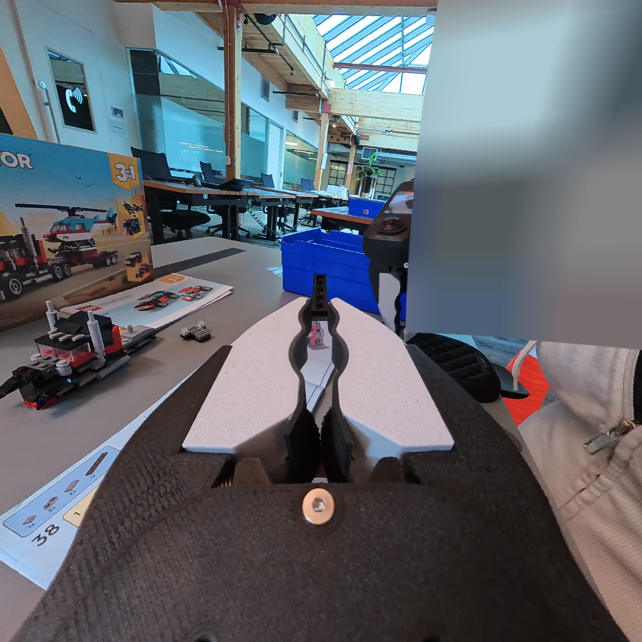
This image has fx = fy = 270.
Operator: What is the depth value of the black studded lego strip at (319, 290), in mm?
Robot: approx. 146mm
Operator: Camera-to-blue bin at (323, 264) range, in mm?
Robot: approx. 471mm
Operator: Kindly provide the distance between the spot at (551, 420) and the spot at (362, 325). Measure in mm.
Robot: approx. 260mm
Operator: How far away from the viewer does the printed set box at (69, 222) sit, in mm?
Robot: approx. 327mm
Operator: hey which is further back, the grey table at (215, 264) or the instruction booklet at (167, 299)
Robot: the grey table
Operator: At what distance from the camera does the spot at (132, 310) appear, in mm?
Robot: approx. 370mm
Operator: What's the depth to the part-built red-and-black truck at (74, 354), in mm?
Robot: approx. 222mm
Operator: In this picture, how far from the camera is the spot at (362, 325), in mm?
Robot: approx. 105mm
